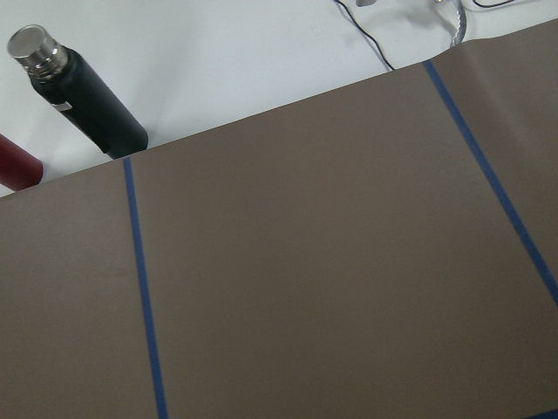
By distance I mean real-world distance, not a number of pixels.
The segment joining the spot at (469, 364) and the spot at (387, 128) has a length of 26.6 cm.
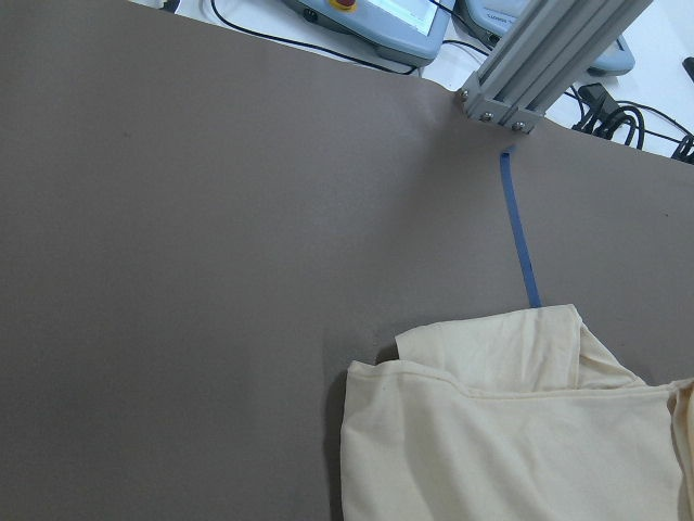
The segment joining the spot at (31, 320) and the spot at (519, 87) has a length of 36.3 cm.
